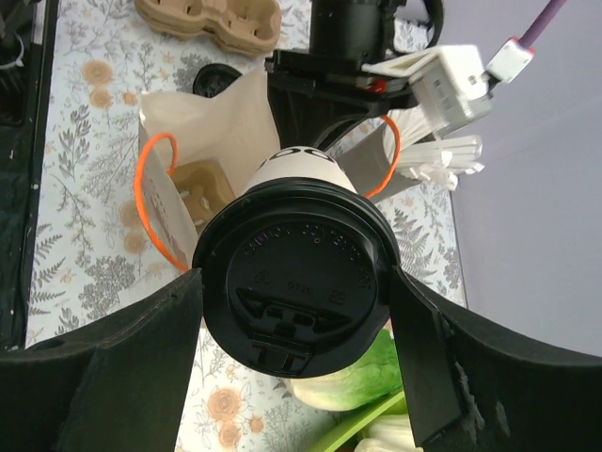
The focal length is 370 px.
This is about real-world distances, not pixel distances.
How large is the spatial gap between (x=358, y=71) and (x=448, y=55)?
0.176 feet

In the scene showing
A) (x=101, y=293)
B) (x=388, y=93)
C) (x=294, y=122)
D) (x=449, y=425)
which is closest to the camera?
(x=449, y=425)

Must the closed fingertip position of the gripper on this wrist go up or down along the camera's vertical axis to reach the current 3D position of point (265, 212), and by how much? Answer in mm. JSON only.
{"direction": "up", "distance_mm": 26}

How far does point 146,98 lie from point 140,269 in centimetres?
28.9

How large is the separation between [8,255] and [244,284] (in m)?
0.447

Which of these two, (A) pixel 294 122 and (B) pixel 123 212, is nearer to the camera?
(A) pixel 294 122

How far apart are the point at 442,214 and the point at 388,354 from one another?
34.0 centimetres

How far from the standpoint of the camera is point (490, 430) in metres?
0.070

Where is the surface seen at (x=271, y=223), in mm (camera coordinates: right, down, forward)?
(-11, -2, 137)

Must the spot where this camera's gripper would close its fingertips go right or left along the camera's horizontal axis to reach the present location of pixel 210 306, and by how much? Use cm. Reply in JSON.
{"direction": "left", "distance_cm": 3.6}

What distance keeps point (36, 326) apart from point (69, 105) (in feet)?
0.965

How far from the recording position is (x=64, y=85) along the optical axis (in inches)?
19.98

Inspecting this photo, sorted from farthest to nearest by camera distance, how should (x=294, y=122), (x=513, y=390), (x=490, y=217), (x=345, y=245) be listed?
(x=490, y=217) > (x=294, y=122) > (x=345, y=245) > (x=513, y=390)

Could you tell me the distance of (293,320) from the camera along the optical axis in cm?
15.4

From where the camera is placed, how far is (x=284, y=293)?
150 millimetres

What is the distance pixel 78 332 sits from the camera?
0.084 m

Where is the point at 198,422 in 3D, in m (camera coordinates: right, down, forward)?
(-0.138, 0.256, 0.488)

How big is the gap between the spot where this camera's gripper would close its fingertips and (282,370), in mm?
45

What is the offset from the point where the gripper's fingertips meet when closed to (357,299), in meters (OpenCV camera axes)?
(0.024, 0.009, 0.001)

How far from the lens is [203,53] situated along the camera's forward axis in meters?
0.603

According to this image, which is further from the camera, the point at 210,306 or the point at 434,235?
the point at 434,235

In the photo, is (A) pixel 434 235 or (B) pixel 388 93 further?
(A) pixel 434 235

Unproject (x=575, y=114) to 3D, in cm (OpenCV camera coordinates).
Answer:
(42.6, -18.0, 56.8)

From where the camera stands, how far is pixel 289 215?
0.443ft

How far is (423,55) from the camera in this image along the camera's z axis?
213 millimetres

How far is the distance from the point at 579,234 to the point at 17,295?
0.779 meters

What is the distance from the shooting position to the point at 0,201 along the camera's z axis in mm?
453
